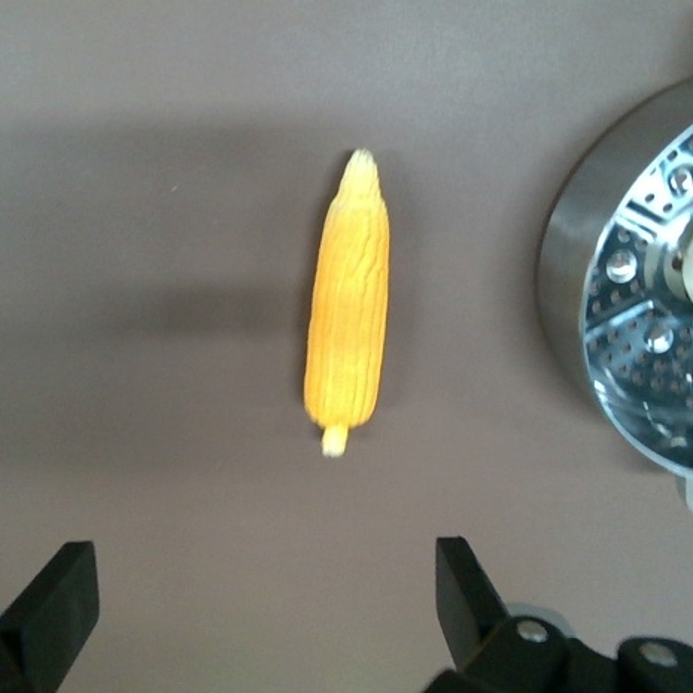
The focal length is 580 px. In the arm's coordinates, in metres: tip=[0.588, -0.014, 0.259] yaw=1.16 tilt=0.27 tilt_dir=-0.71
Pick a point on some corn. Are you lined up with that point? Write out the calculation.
Corn: pixel (350, 291)
Spot straight below the gripper: (313, 305)
Offset right in the image ≈ 0.023 m
Offset up in the image ≈ 0.012 m
Image right, in the arm's axes = (cos(yaw), sin(yaw)) = (cos(1.16), sin(1.16)) = (0.399, 0.917)
Image up, in the arm's axes = (-sin(yaw), cos(yaw)) = (-0.917, 0.399)
Move = offset right × image right + offset up × image up = 0.023 × (0.399, 0.917) + 0.012 × (-0.917, 0.399) = (-0.002, 0.026) m
Target = tip + move = (0.588, -0.014) + (-0.002, 0.026) = (0.586, 0.012) m
Distance to move = √((-0.002)² + 0.026²) = 0.026 m
Lined up (within 0.02 m)? 0.026 ≥ 0.02, so no
